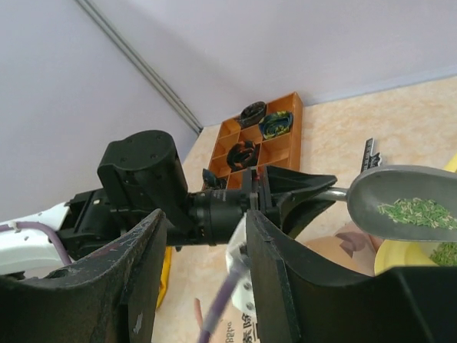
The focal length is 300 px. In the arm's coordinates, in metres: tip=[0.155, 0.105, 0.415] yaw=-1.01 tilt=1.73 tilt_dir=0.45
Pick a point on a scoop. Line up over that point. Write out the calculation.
Scoop: pixel (381, 184)
Going straight down, the gripper lands: below the image
Gap right in the image ≈ 0.091 m
Gap up in the image ≈ 0.127 m
Image right, in the arm's axes = (cos(yaw), sin(yaw)) = (cos(-1.01), sin(-1.01)) = (0.532, -0.847)
Image up, in the arm's axes = (-sin(yaw), cos(yaw)) = (0.847, 0.532)
Move = gap right × image right + gap up × image up = 0.091 × (0.532, -0.847) + 0.127 × (0.847, 0.532) = (0.156, -0.010) m
Goal = tip + move = (0.155, 0.105) + (0.156, -0.010) = (0.311, 0.095) m
Length of the move = √(0.156² + (-0.010)²) = 0.156 m
Lined up before moving (within 0.02 m)? 0.156 ≥ 0.02, so no
